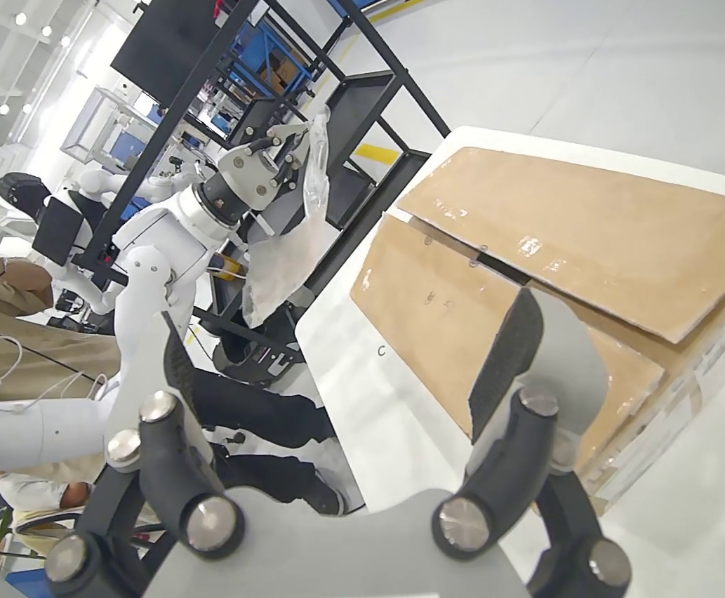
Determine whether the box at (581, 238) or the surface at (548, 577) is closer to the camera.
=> The surface at (548, 577) is nearer the lens.
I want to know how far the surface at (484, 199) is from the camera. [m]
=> 0.33 m from the camera.
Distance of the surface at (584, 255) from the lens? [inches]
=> The surface at (584, 255) sits about 9 in away.
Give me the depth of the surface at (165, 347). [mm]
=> Its depth is about 92 mm.
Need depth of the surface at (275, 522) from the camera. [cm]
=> I'd say 6 cm.
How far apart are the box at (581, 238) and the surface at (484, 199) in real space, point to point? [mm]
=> About 109 mm, straight-line.
